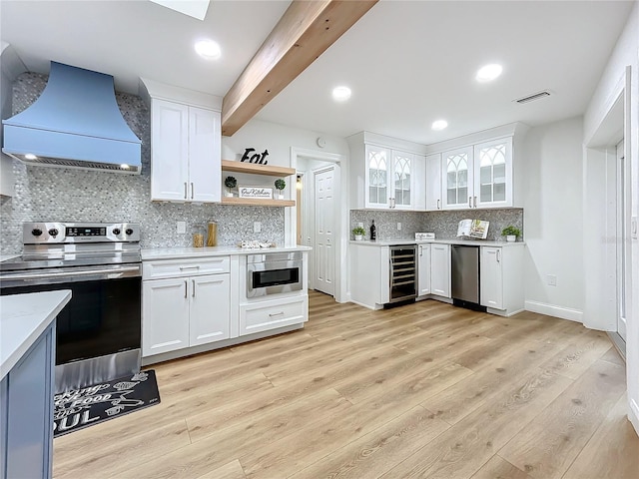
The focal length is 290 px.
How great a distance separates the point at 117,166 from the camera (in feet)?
8.41

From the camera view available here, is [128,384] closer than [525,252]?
Yes

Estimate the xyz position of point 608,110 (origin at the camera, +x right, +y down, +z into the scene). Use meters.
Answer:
(2.26, -1.01, 2.30)

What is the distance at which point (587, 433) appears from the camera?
1.63 metres

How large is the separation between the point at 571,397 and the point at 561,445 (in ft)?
1.94

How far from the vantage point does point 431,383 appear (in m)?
2.14

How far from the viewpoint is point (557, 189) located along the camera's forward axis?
369 centimetres

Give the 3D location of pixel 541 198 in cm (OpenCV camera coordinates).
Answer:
(289, -54, 383)

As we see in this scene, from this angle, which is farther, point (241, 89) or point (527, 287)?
point (527, 287)

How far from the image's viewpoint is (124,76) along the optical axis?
2561mm

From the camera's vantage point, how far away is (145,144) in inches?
116

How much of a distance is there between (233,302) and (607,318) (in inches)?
156

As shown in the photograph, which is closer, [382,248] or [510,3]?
[510,3]

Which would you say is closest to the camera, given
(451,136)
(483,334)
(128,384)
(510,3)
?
(510,3)

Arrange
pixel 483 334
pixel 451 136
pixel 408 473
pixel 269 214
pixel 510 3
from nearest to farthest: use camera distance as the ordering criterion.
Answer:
pixel 408 473 → pixel 510 3 → pixel 483 334 → pixel 269 214 → pixel 451 136

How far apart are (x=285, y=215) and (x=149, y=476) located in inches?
111

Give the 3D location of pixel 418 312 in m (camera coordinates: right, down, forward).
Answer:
(1.32, 0.98, 3.91)

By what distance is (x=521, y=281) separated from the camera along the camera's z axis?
13.0 ft

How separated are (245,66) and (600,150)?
377 centimetres

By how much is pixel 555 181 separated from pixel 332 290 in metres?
3.35

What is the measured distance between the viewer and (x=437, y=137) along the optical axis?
171 inches

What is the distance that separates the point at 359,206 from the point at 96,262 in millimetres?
3138

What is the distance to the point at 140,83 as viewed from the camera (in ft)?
8.70
